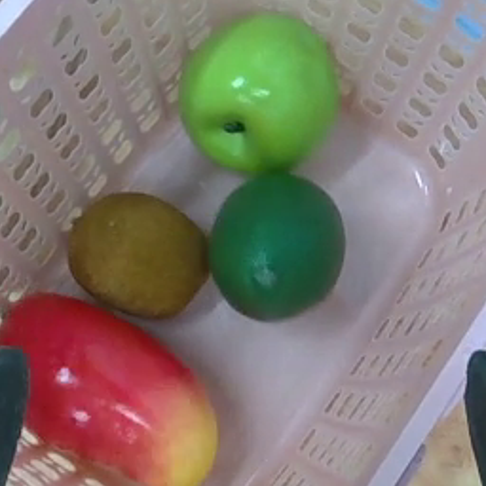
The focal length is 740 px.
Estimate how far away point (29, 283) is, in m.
0.373
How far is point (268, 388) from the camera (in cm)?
38.8
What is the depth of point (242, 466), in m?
0.380
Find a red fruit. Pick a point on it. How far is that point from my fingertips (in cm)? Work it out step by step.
Where the fingertips would meet: at (243, 369), depth ≈ 14.9 cm
Red fruit: at (114, 399), depth ≈ 33.4 cm
Ahead = object depth - fingertip depth = 33.4 - 14.9 = 18.5 cm
Right of the fingertips ≈ -6.6 cm
Down from the fingertips ≈ 3.8 cm
Distance = √(ahead² + right² + down²) = √(18.5² + (-6.6)² + 3.8²) = 20.0 cm
